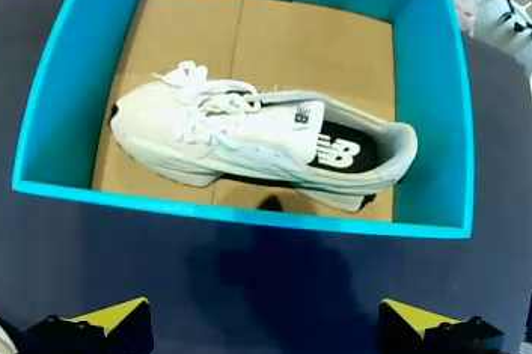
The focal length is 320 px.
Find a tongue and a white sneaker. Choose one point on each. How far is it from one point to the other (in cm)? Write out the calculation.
Tongue: pixel (290, 127), depth ≈ 24.2 cm
White sneaker: pixel (195, 128), depth ≈ 25.9 cm
Difference across the image ≈ 7.8 cm
Depth difference = 25.9 − 24.2 = 1.7 cm
Straight-line distance = √(difference across the image² + depth difference²) = √(7.8² + 1.7²) = 8.0 cm
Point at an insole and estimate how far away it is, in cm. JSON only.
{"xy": [345, 149], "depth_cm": 31.1}
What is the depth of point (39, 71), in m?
0.201
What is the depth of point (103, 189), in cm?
32.8
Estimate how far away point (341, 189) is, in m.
0.273
